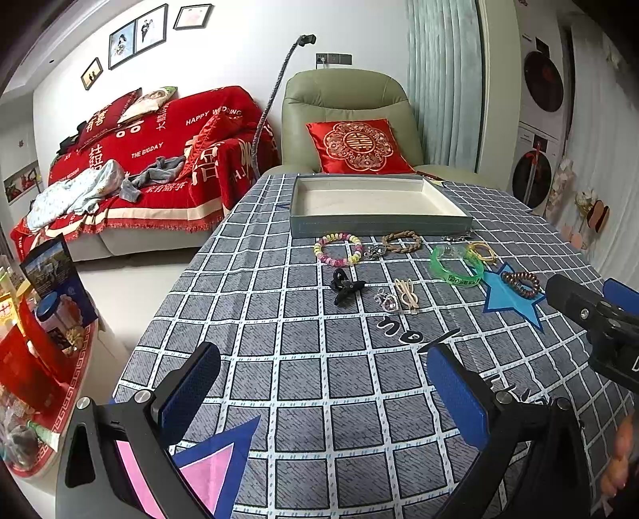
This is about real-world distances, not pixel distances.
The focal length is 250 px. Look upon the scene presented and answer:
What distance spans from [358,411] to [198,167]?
102.2 centimetres

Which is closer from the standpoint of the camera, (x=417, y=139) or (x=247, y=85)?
(x=417, y=139)

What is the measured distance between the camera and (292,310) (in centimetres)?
24.0

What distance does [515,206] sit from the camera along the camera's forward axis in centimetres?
50.2

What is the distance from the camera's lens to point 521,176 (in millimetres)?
1218

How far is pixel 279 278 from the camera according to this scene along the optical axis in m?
0.281

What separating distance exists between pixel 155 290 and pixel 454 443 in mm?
1360

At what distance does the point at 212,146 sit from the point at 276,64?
107.4 cm

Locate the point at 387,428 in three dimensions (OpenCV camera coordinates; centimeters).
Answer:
(4.6, 10.9, 14.4)

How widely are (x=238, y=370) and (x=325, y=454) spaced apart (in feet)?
0.323

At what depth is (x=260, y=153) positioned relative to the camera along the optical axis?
4.253ft

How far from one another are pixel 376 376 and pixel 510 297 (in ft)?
0.681

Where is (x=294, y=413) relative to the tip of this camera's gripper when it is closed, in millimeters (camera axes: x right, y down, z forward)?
(-20, 67, 27)

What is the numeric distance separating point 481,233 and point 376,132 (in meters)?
0.880

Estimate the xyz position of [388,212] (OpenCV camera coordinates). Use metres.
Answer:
(0.115, -0.106, 0.411)

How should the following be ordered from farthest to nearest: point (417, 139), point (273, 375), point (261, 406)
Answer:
1. point (417, 139)
2. point (273, 375)
3. point (261, 406)

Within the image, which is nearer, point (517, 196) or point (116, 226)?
point (116, 226)

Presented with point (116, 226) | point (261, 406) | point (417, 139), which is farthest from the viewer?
point (417, 139)

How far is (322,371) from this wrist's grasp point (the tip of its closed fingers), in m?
0.070

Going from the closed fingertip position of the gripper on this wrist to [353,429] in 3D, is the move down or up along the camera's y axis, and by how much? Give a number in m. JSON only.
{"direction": "down", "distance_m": 0.074}

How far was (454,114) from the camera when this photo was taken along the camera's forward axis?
944mm

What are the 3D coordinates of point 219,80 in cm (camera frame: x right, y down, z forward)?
(-76.0, -142.8, 129.2)

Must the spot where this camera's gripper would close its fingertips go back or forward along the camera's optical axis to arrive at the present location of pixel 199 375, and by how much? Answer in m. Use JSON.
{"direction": "back", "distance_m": 0.046}

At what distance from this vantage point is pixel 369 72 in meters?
1.066

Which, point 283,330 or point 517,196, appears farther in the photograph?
point 517,196

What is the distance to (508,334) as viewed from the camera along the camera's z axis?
0.650 feet

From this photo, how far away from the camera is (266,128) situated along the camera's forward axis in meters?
1.383
